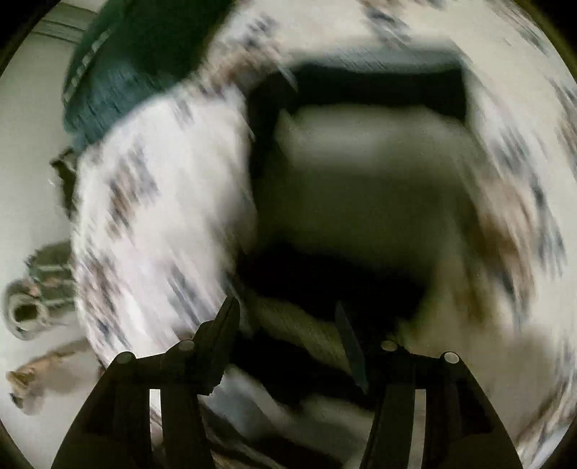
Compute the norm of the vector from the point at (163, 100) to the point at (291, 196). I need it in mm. It's about 185 mm.
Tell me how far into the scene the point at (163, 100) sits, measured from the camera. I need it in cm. It's roughly 16.7 cm from the lens.
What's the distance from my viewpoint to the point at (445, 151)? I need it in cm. It's roughly 8.6 cm from the lens.
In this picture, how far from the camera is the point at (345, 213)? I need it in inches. The camera is 4.3 in from the point at (345, 213).
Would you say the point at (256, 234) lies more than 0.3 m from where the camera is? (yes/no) No.
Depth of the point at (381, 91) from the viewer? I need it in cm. About 9.5 cm.
